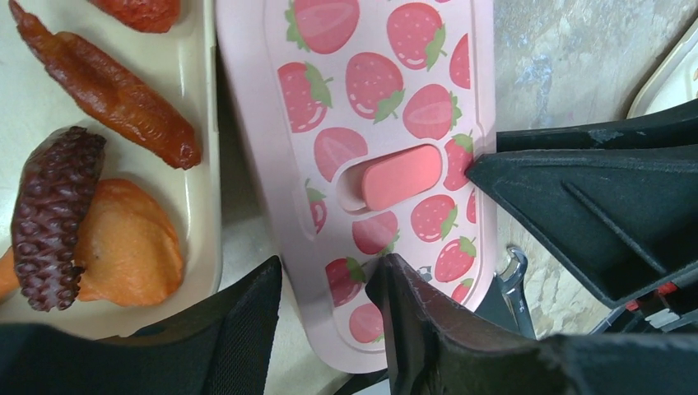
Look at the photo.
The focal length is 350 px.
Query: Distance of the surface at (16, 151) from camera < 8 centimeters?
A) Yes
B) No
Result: B)
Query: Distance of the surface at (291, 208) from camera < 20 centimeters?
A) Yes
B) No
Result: A)
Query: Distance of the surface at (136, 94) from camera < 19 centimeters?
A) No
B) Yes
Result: B)
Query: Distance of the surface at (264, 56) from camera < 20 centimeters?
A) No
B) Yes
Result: B)
